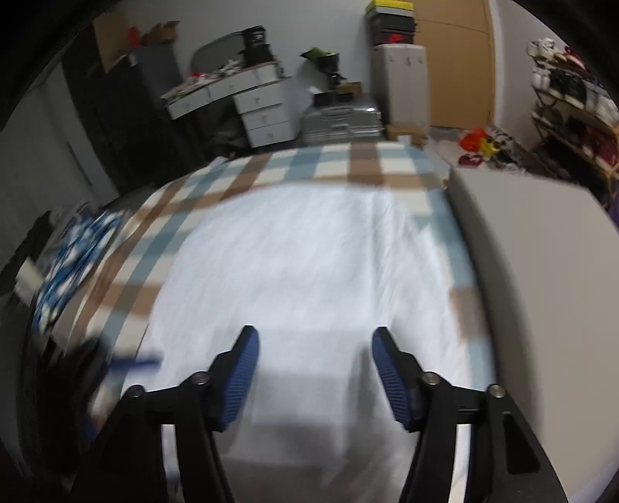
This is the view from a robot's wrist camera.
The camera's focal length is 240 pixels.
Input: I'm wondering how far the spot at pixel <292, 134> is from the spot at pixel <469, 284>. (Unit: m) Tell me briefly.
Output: Best guess: 1.64 m.
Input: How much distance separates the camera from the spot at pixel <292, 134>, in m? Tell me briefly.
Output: About 1.50 m.
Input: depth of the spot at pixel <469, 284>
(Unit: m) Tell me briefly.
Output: 0.22 m from the camera.
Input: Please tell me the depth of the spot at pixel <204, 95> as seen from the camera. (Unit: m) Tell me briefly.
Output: Around 1.22 m.
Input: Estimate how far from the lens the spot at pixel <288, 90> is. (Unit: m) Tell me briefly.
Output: Looks like 1.35 m.
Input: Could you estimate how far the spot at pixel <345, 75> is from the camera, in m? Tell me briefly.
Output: 1.39 m.
